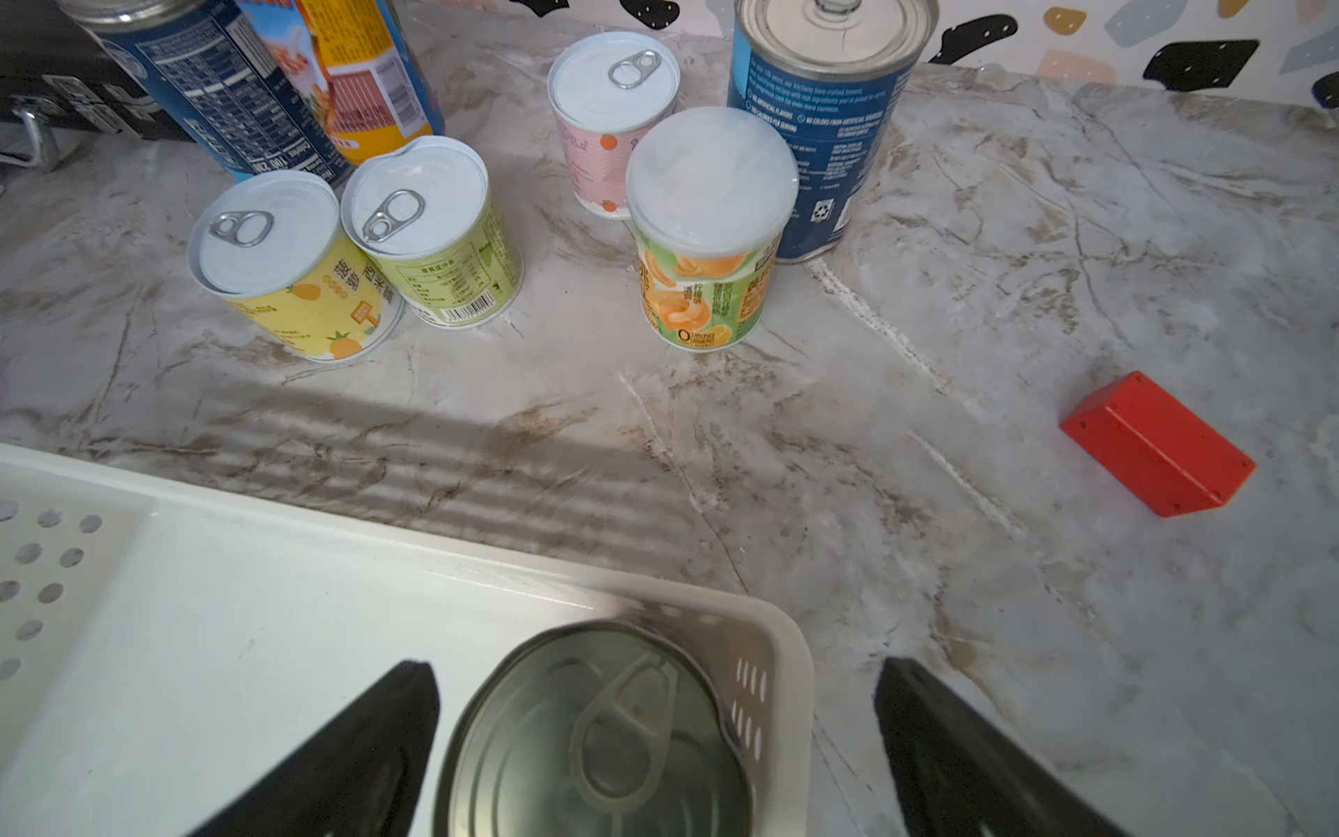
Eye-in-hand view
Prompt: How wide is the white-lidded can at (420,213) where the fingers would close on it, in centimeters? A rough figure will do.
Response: 6 centimeters

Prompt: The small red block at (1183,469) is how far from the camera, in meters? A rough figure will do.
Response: 0.21 meters

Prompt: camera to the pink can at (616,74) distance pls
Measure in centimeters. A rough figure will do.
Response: 27 centimeters

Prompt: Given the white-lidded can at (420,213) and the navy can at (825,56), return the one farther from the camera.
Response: The white-lidded can

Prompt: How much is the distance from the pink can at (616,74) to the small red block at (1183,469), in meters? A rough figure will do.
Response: 0.33 meters

